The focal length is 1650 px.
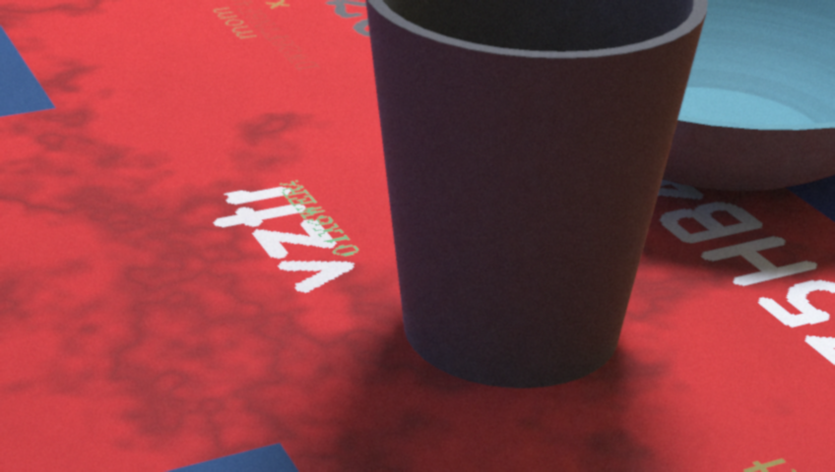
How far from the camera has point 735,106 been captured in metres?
0.522

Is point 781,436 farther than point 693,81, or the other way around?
point 693,81

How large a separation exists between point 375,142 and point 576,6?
0.377 feet

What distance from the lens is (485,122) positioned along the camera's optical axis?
345 millimetres

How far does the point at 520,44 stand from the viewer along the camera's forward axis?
1.336 feet

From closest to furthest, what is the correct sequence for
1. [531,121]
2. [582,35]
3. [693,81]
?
[531,121] → [582,35] → [693,81]

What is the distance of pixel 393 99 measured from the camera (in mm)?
361

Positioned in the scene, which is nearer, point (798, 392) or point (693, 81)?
point (798, 392)

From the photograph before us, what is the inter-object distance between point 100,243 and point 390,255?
0.077m

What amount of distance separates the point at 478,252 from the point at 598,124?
0.042 meters

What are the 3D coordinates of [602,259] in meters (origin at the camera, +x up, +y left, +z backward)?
(-0.005, -0.042, -0.371)

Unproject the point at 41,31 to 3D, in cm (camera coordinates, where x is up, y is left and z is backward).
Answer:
(7.0, 12.9, -56.7)

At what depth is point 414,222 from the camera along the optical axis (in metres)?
0.374

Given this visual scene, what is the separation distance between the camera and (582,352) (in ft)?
1.267

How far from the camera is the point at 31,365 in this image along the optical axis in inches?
15.31

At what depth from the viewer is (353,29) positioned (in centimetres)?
57.9

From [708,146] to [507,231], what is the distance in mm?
100

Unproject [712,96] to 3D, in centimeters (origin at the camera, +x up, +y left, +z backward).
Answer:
(4.5, -9.5, -52.8)

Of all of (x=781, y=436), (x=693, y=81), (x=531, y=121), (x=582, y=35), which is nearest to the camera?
(x=531, y=121)

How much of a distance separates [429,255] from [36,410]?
3.77 inches

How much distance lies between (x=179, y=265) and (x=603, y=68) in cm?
14.4

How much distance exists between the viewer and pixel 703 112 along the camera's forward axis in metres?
0.517
